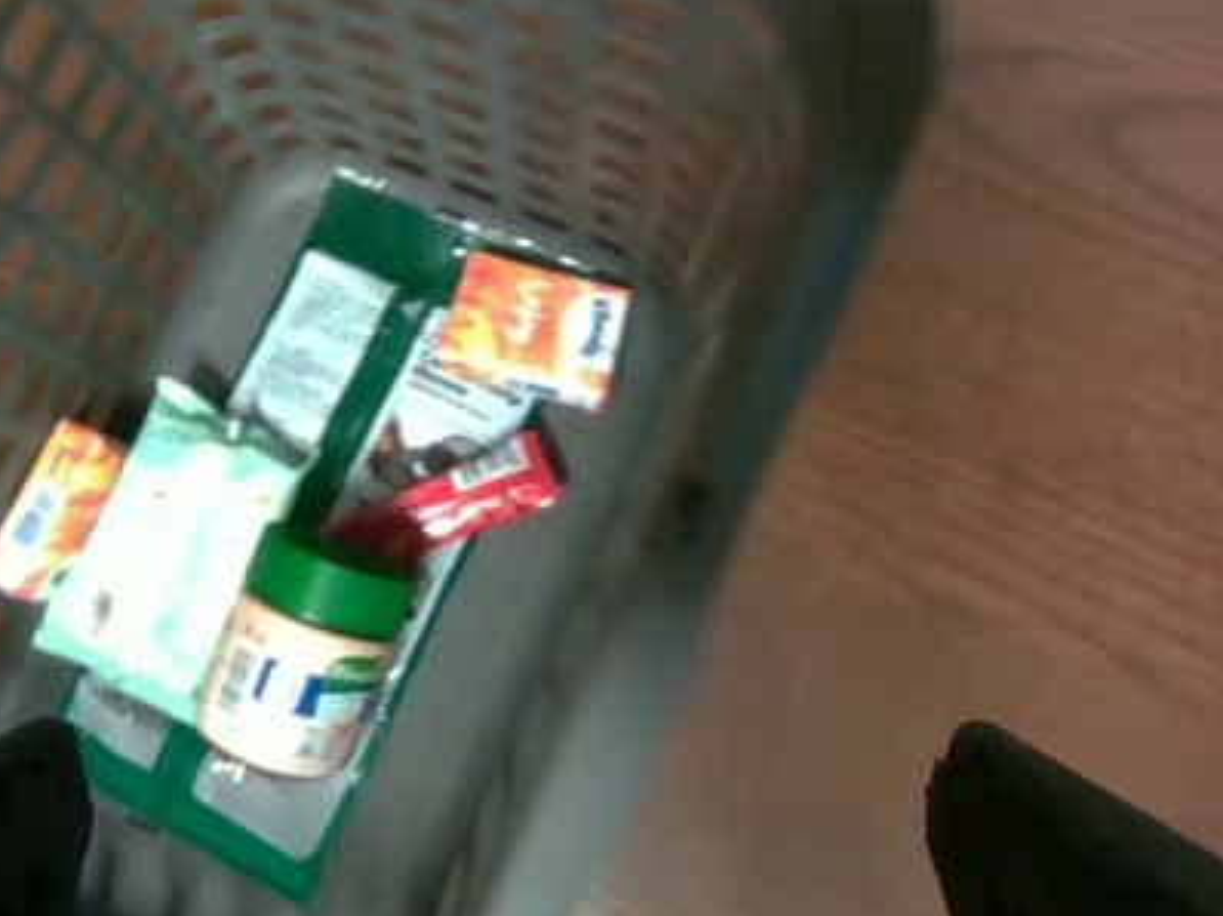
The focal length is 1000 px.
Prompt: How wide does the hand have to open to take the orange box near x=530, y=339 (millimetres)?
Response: approximately 75 millimetres

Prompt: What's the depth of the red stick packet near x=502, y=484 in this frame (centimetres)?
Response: approximately 43.1 centimetres

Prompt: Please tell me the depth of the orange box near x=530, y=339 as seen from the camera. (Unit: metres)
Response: approximately 0.437 metres

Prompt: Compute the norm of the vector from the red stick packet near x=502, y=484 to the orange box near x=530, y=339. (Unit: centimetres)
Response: approximately 6.4 centimetres

